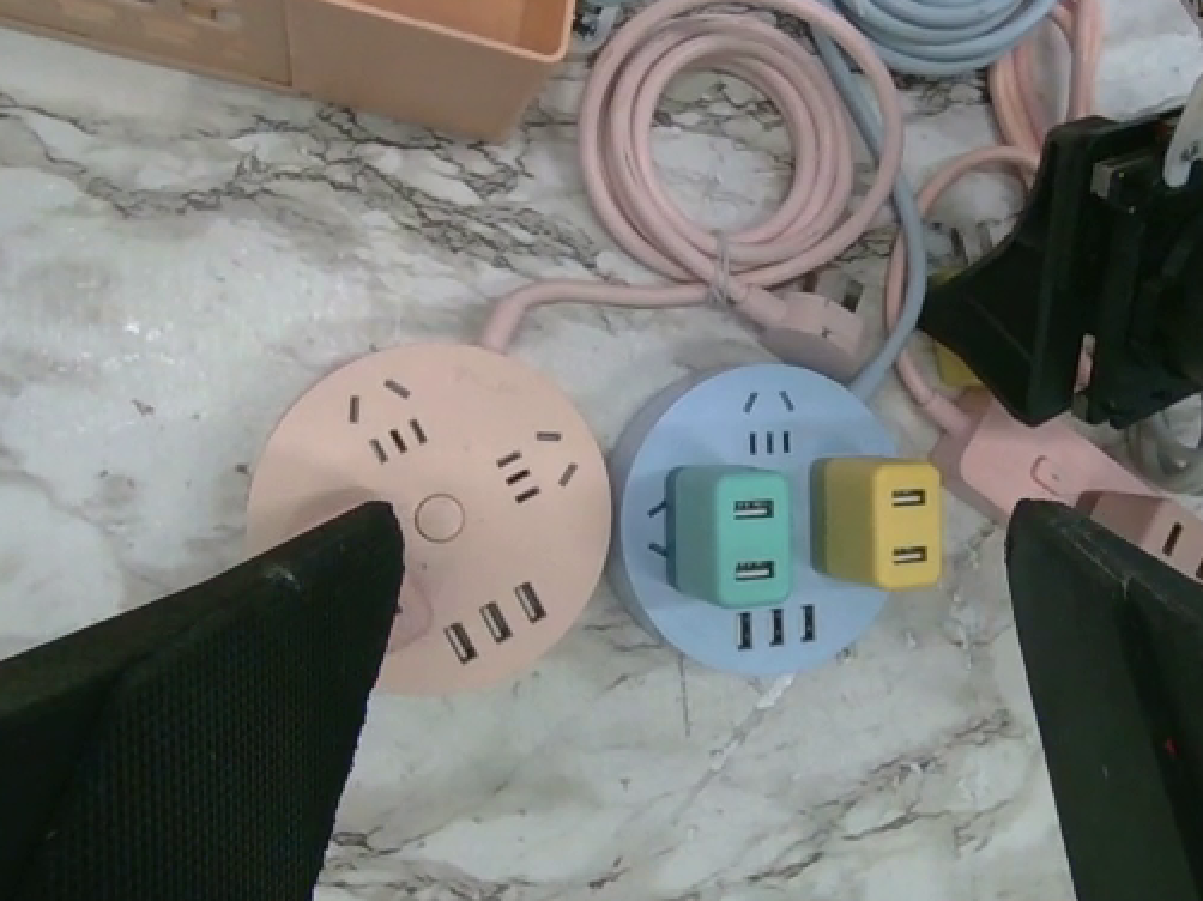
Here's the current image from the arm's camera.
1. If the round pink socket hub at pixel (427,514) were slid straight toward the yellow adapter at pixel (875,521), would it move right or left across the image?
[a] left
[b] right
b
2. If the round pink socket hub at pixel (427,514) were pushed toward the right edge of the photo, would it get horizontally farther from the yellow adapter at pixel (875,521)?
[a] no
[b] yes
a
